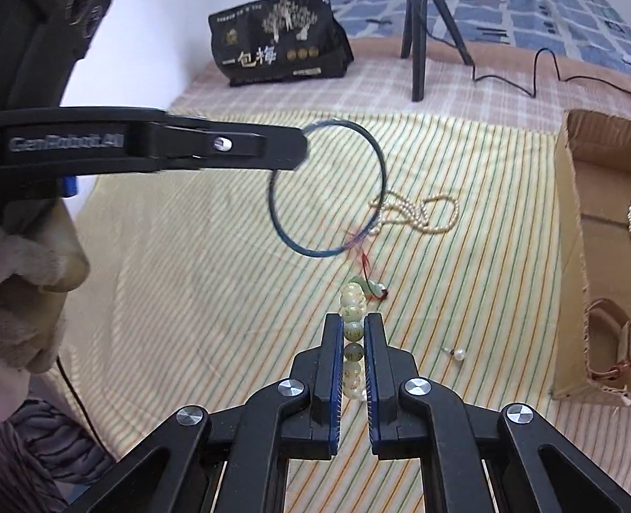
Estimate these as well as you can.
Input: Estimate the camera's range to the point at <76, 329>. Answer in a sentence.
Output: From the lens, the point at <76, 329> is about 337 mm away.
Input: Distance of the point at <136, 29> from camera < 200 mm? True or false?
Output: False.
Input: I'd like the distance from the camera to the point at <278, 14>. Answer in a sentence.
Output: The estimated depth of the point at <278, 14> from the camera is 410 mm.
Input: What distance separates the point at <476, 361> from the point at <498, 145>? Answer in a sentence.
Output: The 3D distance between the point at <476, 361> and the point at <498, 145> comes to 230 mm.
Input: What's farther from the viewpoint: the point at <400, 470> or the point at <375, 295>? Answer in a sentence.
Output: Between the point at <400, 470> and the point at <375, 295>, the more distant from the lens is the point at <375, 295>.
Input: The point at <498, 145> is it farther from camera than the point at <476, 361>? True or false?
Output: True.
